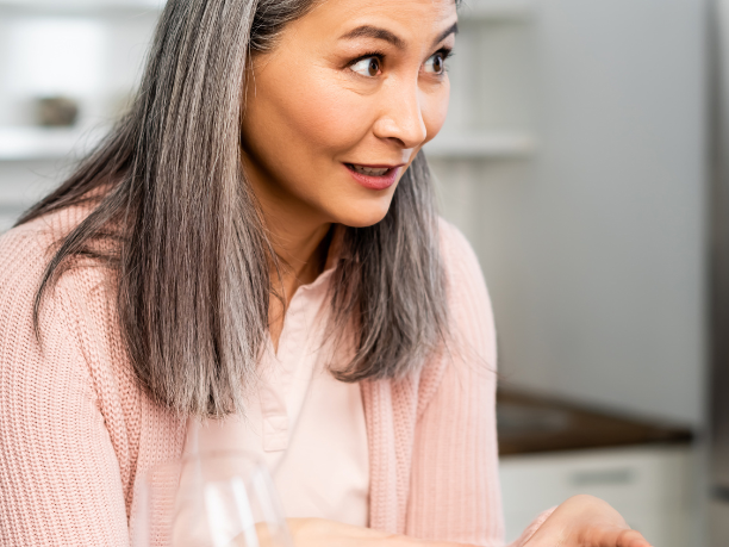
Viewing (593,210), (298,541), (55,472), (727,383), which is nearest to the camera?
(298,541)

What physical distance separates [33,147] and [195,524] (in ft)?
9.01

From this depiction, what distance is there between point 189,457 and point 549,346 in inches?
123

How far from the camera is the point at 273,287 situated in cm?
143

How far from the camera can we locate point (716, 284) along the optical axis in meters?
2.95

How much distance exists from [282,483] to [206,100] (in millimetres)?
432

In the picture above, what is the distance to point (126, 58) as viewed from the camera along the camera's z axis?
357cm

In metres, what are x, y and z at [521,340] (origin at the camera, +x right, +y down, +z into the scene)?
(0.47, 0.20, 3.91)

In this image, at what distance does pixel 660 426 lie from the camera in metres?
3.21

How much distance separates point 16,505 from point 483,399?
59cm

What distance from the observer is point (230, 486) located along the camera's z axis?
70 centimetres

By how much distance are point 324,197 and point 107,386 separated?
278 millimetres

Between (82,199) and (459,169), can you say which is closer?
(82,199)

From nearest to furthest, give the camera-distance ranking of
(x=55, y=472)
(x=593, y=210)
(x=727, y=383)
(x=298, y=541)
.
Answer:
(x=298, y=541) → (x=55, y=472) → (x=727, y=383) → (x=593, y=210)

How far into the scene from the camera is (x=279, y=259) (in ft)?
4.76

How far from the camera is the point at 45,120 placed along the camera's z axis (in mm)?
3386

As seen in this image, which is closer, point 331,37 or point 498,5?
point 331,37

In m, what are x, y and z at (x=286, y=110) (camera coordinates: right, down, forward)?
(-0.08, -0.16, 1.26)

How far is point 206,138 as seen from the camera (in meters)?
1.27

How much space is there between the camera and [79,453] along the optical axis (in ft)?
3.91

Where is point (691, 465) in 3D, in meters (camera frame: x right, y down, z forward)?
(0.81, 0.47, 3.22)

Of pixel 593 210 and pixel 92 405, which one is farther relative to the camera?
pixel 593 210

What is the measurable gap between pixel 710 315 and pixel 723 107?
471 millimetres
